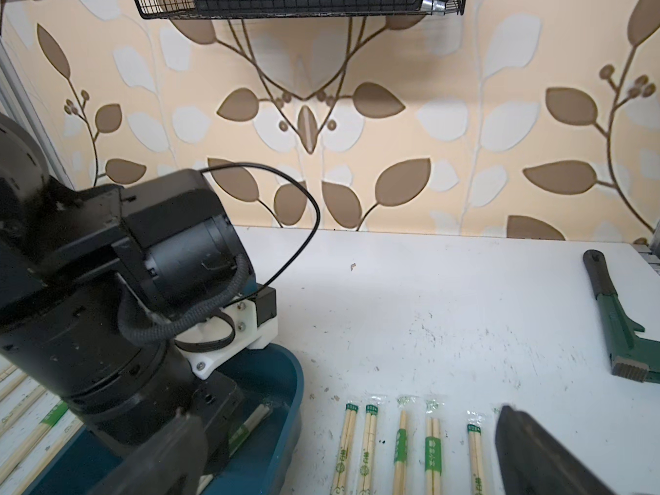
how far behind the spot at pixel x=71, y=350, depth-wise, is the spot at pixel x=410, y=154 (inches)? Reply in plain English. Answer: Relative to the camera, the spot at pixel x=410, y=154 is deeper than the spot at pixel x=71, y=350 by 15.7 inches.
I want to know how far the spot at pixel x=332, y=350 is from the camera. Report lengths in inches. Reply in plain English. Answer: From where the picture was taken, the spot at pixel x=332, y=350 is about 15.5 inches away.
Which is nearer in depth, the spot at pixel x=658, y=427 or the spot at pixel x=513, y=223? Reply in plain English. Answer: The spot at pixel x=658, y=427 and the spot at pixel x=513, y=223 differ in depth, and the closer of them is the spot at pixel x=658, y=427.
Tell me the distance from the viewpoint to the spot at pixel x=337, y=353. Report lengths in inches. Reply in plain English. Answer: Relative to the camera, the spot at pixel x=337, y=353 sits at a depth of 15.2 inches.
Not the pixel distance, the real one: how far is the spot at pixel x=410, y=154 from the spot at pixel x=658, y=427 (inches)? Reply in plain English. Answer: The actual distance between the spot at pixel x=410, y=154 and the spot at pixel x=658, y=427 is close to 17.2 inches.
Depth reading at the spot at pixel x=337, y=345 (inches)? Reply in plain English. Answer: The camera's distance to the spot at pixel x=337, y=345 comes out to 15.7 inches.
how far the spot at pixel x=71, y=350 from the spot at pixel x=337, y=345
Report lengths in inches. Reply in plain English. Answer: The segment joining the spot at pixel x=71, y=350 and the spot at pixel x=337, y=345 has a length of 11.1 inches.
